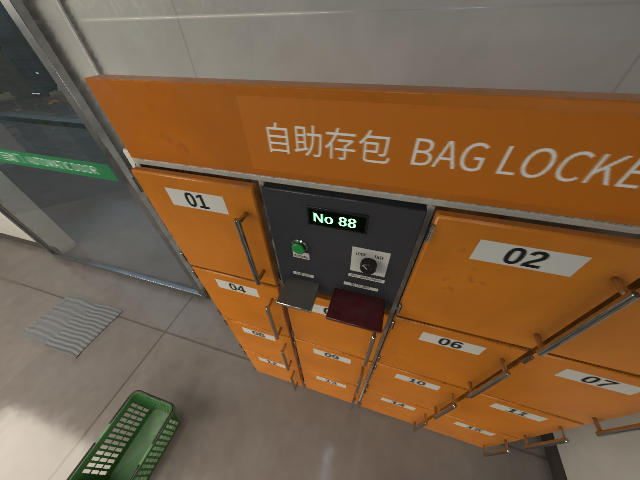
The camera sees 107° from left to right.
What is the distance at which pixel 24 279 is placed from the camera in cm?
229.2

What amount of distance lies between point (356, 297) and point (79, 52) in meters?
1.372

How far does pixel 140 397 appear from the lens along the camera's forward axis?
1405 millimetres

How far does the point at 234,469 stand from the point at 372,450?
0.774 metres

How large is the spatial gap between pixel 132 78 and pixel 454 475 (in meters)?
2.063

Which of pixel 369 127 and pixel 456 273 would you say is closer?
pixel 369 127

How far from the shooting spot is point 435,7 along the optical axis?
0.564 meters

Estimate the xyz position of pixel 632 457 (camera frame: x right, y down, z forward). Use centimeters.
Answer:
(123.9, 86.2, 93.6)

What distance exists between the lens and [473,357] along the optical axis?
0.677 meters

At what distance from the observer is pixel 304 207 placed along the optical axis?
49.2 centimetres

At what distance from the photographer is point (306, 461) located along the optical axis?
131.6 cm

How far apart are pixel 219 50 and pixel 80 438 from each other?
2.212 meters

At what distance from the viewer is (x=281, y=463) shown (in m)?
1.313

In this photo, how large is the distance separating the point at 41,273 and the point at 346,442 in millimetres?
3187

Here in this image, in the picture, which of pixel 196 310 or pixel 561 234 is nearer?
pixel 561 234

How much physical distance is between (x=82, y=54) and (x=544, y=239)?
1553 mm

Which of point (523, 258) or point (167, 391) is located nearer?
point (523, 258)

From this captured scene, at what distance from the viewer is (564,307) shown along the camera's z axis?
1.509ft

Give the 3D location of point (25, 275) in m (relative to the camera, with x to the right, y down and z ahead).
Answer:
(-2.904, 0.350, 2.327)

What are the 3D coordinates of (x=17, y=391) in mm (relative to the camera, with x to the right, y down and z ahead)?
(-2050, 1027, 1600)

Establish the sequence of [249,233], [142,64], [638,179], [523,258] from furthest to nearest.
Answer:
[142,64], [249,233], [523,258], [638,179]

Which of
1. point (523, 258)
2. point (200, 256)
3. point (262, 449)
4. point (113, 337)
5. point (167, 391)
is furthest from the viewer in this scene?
point (113, 337)

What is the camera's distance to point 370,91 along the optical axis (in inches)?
13.08
